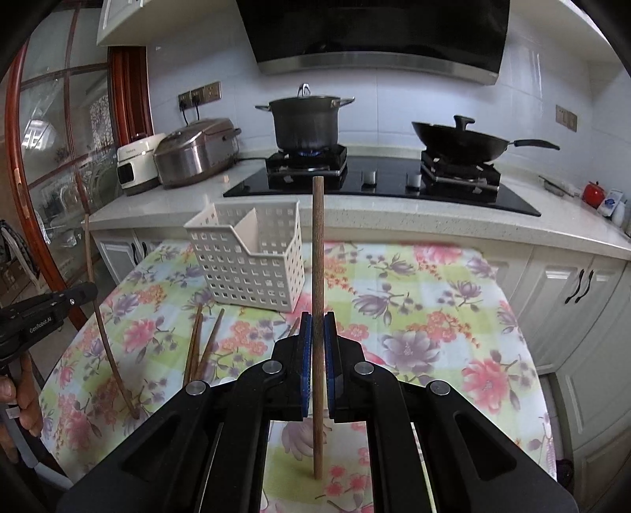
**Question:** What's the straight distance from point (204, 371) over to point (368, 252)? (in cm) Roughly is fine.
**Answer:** about 37 centimeters

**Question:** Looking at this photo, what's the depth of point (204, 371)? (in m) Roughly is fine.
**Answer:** about 0.27 meters

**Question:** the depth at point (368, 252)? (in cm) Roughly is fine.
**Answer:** about 48 centimeters

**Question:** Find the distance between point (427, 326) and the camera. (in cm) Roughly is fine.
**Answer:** about 32 centimeters

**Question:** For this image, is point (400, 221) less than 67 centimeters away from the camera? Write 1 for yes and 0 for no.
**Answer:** 1

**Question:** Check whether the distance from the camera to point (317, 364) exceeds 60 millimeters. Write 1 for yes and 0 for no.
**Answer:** 1

